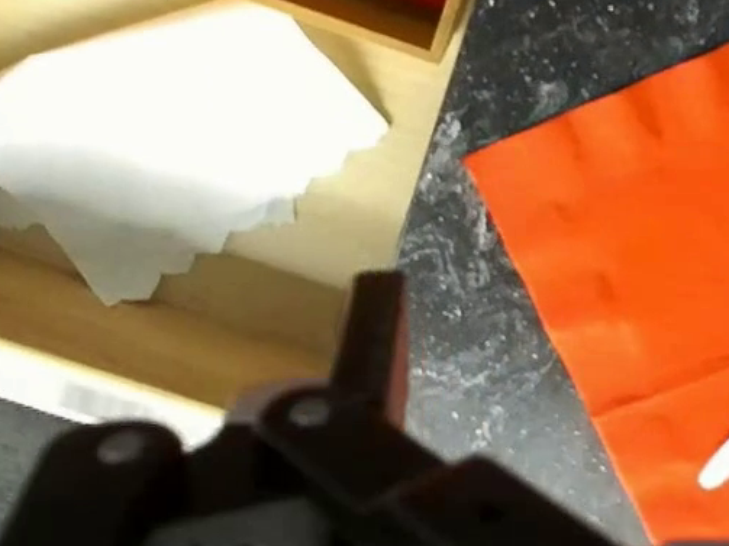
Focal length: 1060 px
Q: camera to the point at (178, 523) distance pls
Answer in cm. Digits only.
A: 11.2
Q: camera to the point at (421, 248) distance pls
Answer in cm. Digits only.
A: 41.7
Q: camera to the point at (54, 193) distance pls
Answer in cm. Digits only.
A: 60.5
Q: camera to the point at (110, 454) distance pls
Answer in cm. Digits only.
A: 11.0
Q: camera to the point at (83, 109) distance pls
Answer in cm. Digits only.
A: 57.4
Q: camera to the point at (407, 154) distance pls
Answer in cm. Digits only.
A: 56.4
